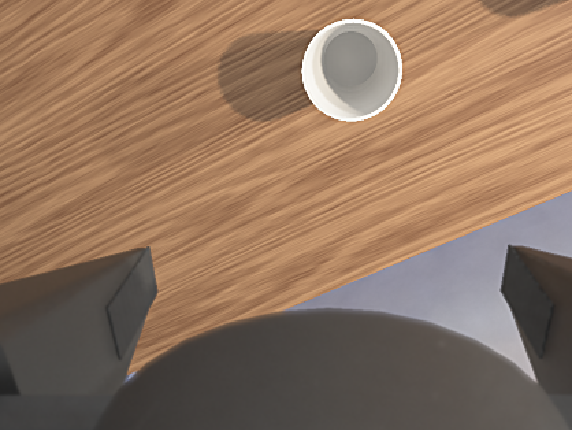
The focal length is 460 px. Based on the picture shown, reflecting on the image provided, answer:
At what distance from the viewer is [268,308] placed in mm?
592

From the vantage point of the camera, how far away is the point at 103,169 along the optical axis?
531mm

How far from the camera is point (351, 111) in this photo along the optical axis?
0.400m

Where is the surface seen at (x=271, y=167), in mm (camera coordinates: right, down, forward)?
(-15, -52, 507)

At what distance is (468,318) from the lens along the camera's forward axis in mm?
598

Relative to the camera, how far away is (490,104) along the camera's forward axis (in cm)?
44.8

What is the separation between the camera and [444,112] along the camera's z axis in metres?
0.458

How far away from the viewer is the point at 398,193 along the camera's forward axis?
503mm

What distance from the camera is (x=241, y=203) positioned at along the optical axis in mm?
530

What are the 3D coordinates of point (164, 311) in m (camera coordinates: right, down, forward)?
(-0.153, 0.123, 0.612)

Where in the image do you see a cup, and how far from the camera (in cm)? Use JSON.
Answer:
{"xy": [352, 70], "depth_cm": 44.6}
